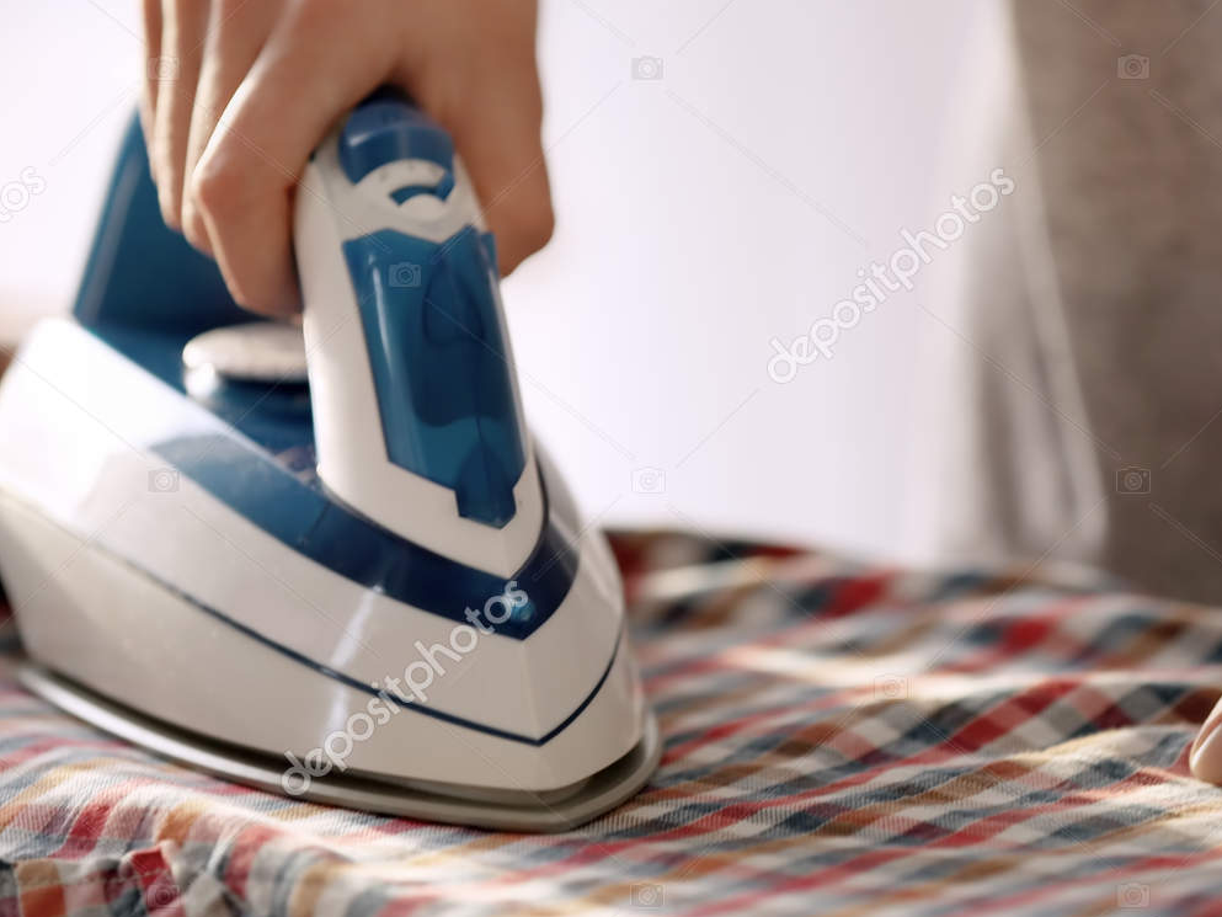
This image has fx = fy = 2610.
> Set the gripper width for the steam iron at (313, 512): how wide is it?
13.3 cm
